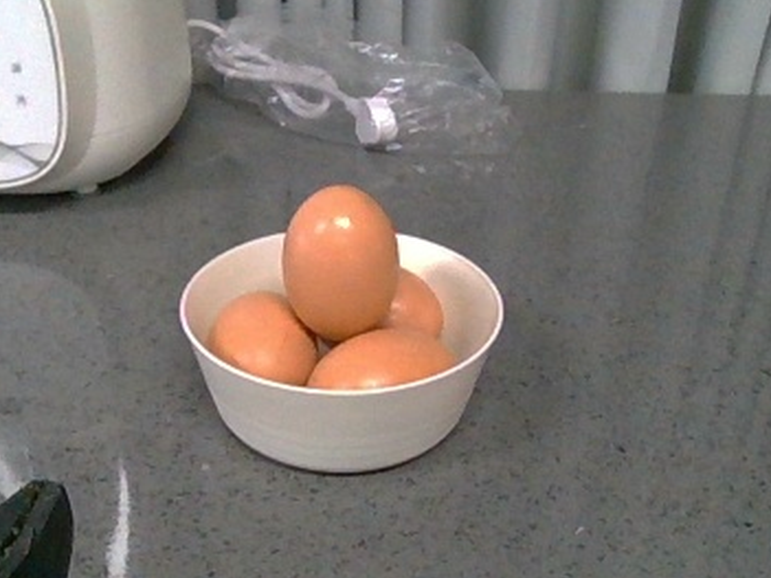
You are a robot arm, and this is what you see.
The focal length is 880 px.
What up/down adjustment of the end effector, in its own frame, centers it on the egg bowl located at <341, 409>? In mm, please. 96 down
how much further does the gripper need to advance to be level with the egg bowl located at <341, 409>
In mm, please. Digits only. 148
